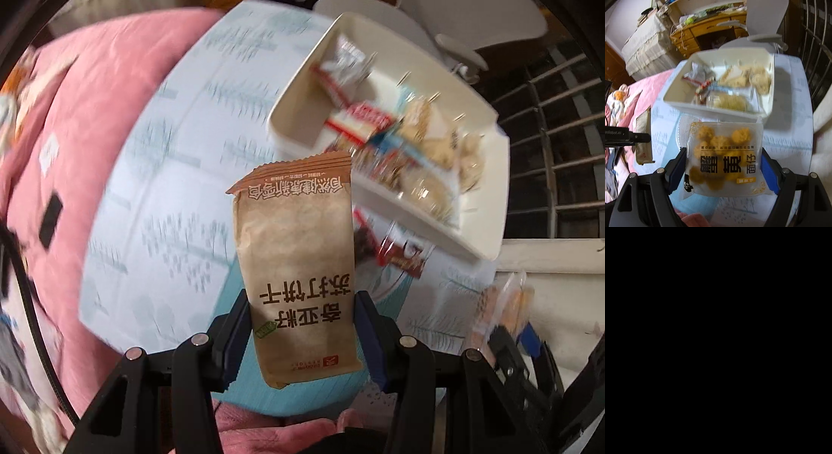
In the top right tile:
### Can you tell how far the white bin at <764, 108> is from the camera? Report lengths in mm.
Approx. 273 mm.

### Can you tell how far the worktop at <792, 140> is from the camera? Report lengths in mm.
Approx. 212 mm.

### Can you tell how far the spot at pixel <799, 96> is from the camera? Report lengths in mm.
Approx. 252 mm.

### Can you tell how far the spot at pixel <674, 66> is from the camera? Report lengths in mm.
Approx. 1417 mm.

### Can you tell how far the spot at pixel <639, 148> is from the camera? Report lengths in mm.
Approx. 151 mm.

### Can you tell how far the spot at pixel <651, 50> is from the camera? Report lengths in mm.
Approx. 1146 mm.

